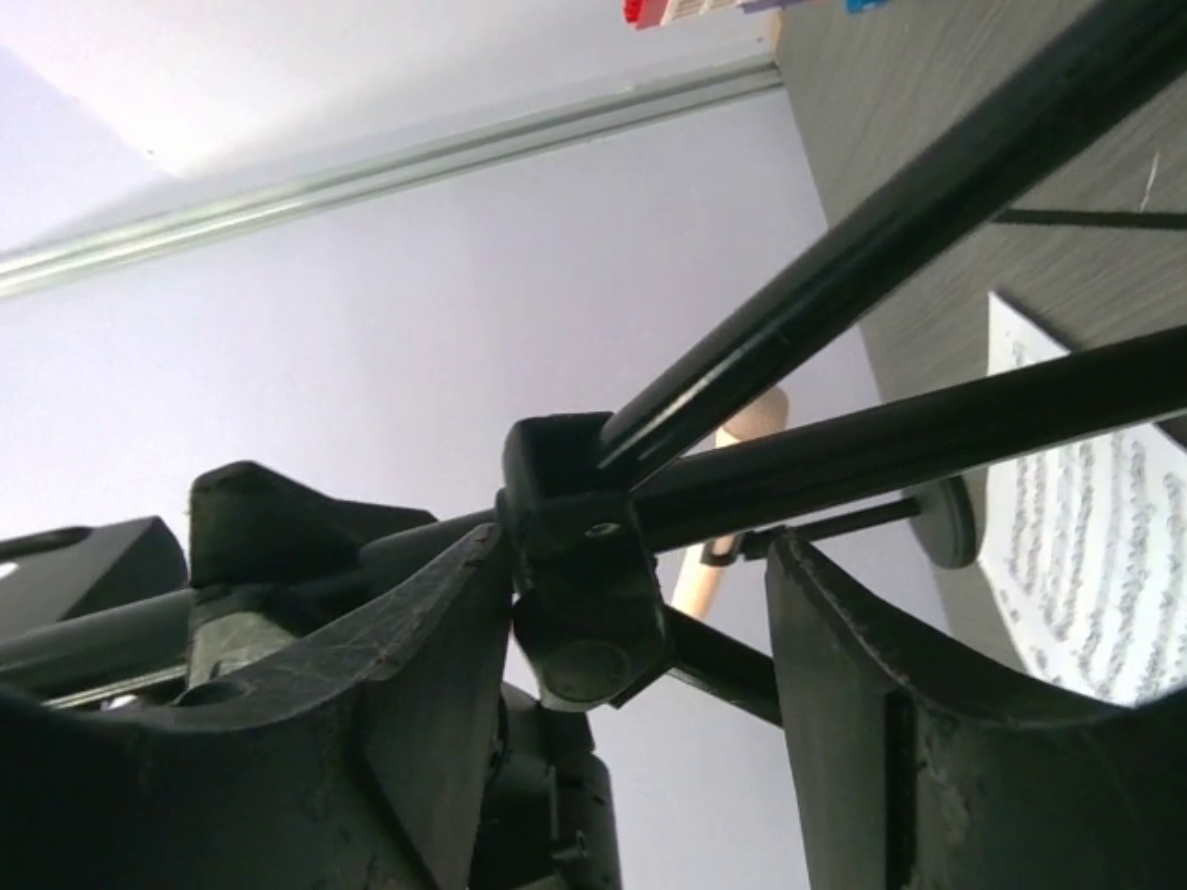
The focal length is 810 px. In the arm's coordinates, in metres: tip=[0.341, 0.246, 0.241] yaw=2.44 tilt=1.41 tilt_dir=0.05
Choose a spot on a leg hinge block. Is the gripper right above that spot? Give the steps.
Leg hinge block: pixel (574, 538)
Going straight down, the gripper lands at: (678, 542)
Gap right in the picture ≈ -0.007 m
Gap up in the picture ≈ 0.013 m
Picture right, in the arm's axes = (cos(yaw), sin(yaw)) = (cos(2.44), sin(2.44)) = (-0.764, 0.645)
Picture up, in the arm's axes = (-sin(yaw), cos(yaw)) = (-0.645, -0.764)
Move = gap right · picture right + gap up · picture up = -0.007 · (-0.764, 0.645) + 0.013 · (-0.645, -0.764) = (-0.003, -0.014) m
New position = tip + move = (0.341, 0.246) + (-0.003, -0.014) = (0.338, 0.232) m
Distance to move = √((-0.003)² + (-0.014)²) = 0.014 m
Lined up (within 0.02 m)? 0.014 < 0.02, so yes
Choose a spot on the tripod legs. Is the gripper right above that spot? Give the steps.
Tripod legs: pixel (991, 156)
Going straight down, the gripper lands at: (678, 542)
Gap right in the picture ≈ -0.047 m, ignoring height (the point only appears right of the landing spot because of the viewpoint)
Gap up in the picture ≈ 0.046 m
Picture right, in the arm's axes = (cos(yaw), sin(yaw)) = (cos(2.44), sin(2.44)) = (-0.764, 0.645)
Picture up, in the arm's axes = (-sin(yaw), cos(yaw)) = (-0.645, -0.764)
Move = gap right · picture right + gap up · picture up = -0.047 · (-0.764, 0.645) + 0.046 · (-0.645, -0.764) = (0.006, -0.065) m
New position = tip + move = (0.341, 0.246) + (0.006, -0.065) = (0.347, 0.181) m
Distance to move = √(0.006² + (-0.065)²) = 0.065 m
Lined up (within 0.02 m)? 0.065 ≥ 0.02, so no
